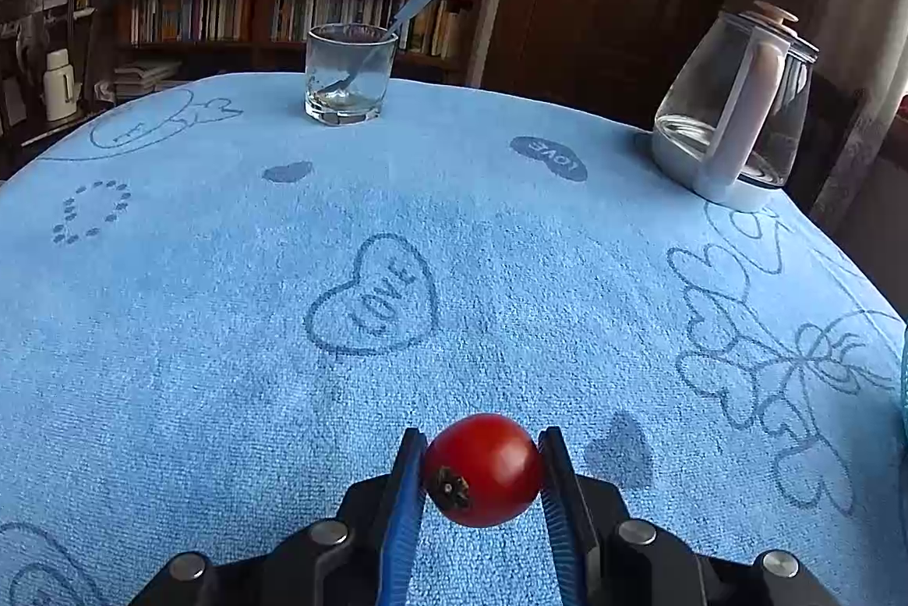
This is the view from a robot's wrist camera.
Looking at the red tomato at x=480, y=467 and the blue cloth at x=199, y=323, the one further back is the blue cloth.
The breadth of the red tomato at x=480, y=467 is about 27 mm.
